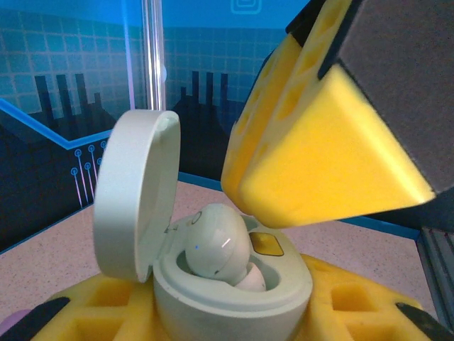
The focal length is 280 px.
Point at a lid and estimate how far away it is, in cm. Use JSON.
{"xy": [136, 188], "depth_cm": 4.6}
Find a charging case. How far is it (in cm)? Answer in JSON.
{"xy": [257, 316], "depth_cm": 5.0}
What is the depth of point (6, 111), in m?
0.482
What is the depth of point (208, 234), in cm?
6.3
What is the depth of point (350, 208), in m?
0.061
